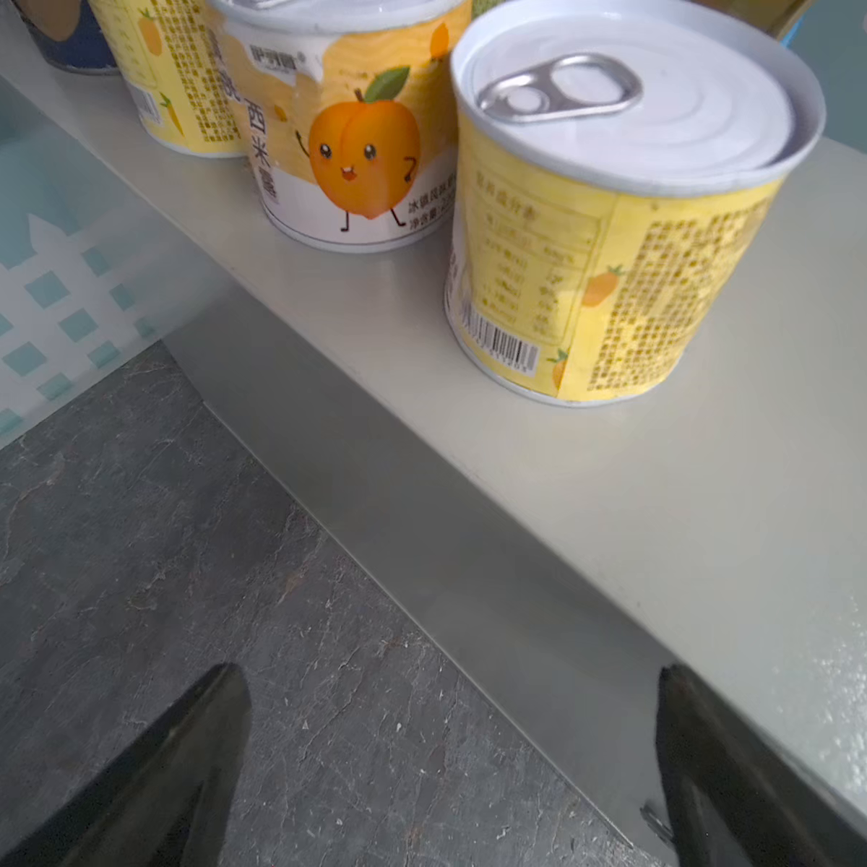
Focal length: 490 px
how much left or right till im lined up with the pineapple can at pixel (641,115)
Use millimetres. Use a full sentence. The left-right offset of the pineapple can at pixel (641,115) with respect to the end effector is 40 millimetres right.
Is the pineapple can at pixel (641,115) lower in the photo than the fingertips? No.
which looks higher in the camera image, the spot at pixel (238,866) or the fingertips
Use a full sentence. The fingertips are higher in the camera image.
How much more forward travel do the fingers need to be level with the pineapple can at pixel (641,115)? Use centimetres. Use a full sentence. Counting only the direction the gripper points, the pineapple can at pixel (641,115) is ahead of the jaw tips by 5.0 centimetres.
